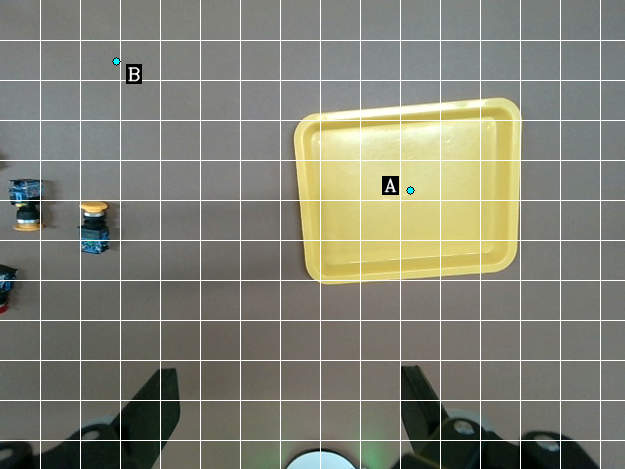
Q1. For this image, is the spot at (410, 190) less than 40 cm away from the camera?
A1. no

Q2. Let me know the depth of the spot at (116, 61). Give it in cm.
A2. 56.1 cm

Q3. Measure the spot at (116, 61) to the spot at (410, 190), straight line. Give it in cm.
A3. 48.8 cm

